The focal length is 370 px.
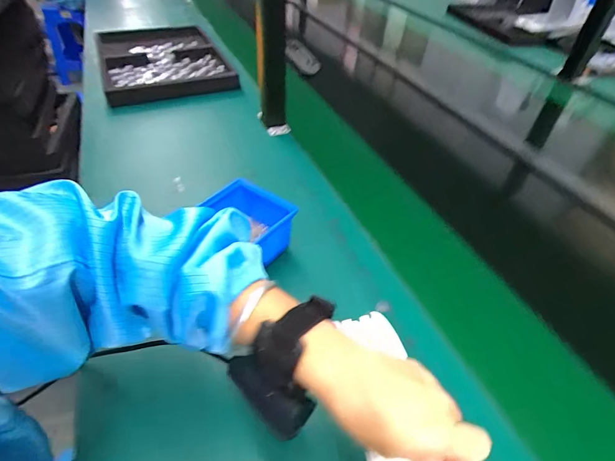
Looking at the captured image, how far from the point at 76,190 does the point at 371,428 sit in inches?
10.74

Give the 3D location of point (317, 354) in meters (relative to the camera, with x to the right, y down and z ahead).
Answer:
(0.007, 0.083, 0.249)

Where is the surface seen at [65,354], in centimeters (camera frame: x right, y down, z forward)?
(-16.4, 8.4, 25.3)

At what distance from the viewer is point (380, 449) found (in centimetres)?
24.3

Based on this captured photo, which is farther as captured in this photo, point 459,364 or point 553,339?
point 459,364

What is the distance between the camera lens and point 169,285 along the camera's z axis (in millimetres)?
256

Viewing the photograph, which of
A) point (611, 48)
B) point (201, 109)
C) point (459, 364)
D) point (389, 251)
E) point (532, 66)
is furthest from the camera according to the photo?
point (532, 66)

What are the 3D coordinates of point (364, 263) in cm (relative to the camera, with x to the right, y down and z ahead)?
(10.7, 6.2, 70.0)

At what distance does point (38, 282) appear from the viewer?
0.225 m

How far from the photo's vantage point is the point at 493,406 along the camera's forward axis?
0.486 m

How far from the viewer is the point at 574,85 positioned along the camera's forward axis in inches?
41.80

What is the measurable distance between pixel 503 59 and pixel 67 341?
1.647 meters

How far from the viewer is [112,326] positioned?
0.273m

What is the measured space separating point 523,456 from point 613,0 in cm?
104.5

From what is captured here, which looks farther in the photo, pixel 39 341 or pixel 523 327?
pixel 523 327

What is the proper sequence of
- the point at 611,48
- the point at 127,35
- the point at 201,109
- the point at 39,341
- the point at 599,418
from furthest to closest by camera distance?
the point at 611,48
the point at 127,35
the point at 201,109
the point at 599,418
the point at 39,341

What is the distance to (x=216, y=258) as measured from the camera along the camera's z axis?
261 millimetres

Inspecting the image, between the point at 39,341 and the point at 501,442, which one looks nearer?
the point at 39,341

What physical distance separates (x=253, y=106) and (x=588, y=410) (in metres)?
0.777

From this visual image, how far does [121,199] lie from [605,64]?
1366 mm

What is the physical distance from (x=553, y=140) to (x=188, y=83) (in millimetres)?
1842

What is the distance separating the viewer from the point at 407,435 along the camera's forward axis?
23.7 cm

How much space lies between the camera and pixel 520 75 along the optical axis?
4.825 feet
